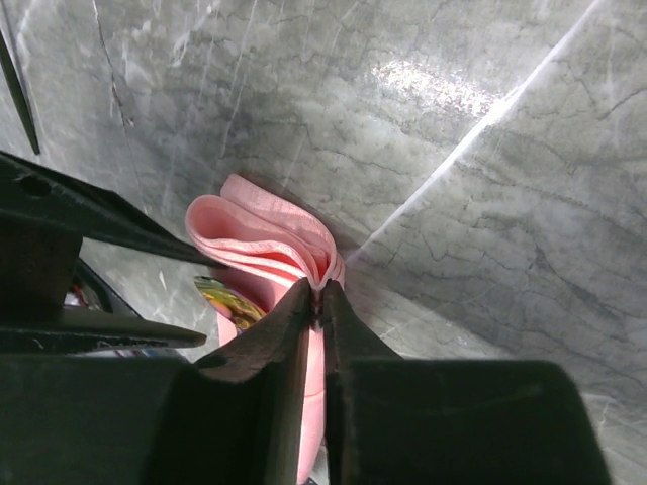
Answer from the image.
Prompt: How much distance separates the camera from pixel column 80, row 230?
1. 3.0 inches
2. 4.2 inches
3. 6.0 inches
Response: 3

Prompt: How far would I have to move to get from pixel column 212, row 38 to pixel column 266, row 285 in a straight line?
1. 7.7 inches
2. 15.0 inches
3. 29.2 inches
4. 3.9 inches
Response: 4

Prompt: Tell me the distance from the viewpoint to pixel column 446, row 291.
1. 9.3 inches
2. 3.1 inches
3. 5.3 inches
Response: 3

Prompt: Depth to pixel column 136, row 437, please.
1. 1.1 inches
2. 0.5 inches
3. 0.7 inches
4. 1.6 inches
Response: 4

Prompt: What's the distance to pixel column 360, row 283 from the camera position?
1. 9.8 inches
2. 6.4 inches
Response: 2

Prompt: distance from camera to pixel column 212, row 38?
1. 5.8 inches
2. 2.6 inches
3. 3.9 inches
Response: 1

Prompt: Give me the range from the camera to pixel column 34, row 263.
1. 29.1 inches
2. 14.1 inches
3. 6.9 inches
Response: 3

